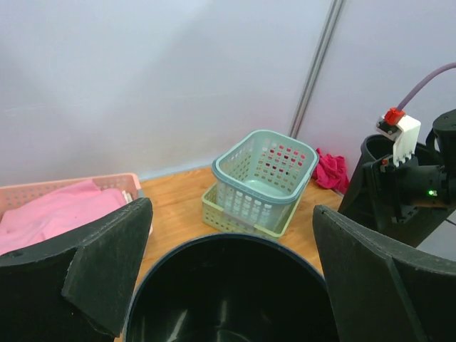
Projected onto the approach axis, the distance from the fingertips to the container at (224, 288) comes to 1.8 in.
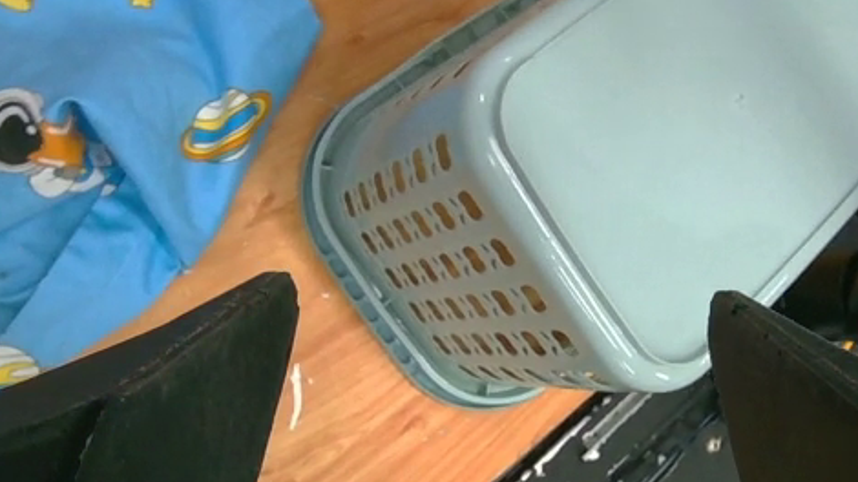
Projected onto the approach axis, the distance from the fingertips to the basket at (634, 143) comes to 4.5 in.
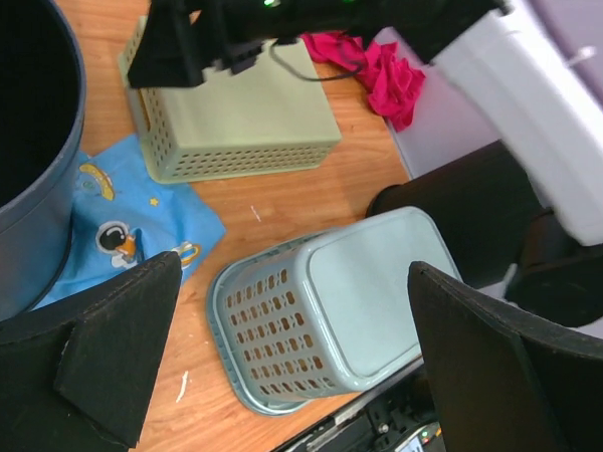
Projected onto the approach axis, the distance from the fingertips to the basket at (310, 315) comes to 3.3 in.
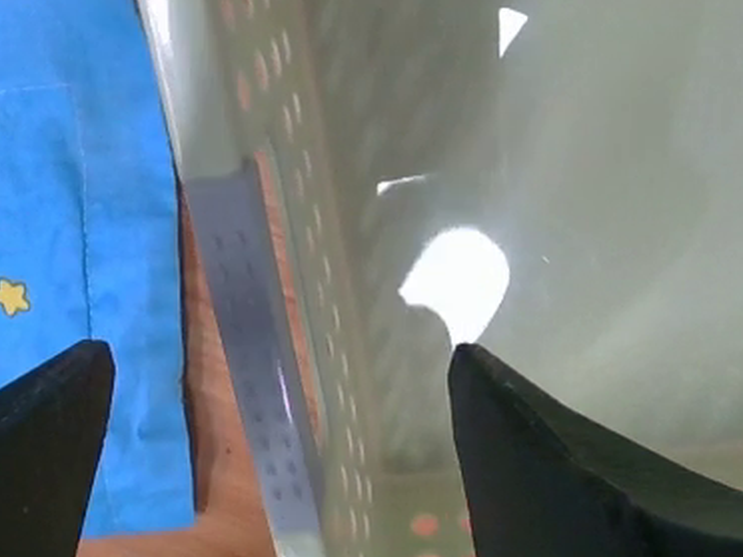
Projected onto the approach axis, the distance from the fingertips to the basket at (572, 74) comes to 3.3 in.
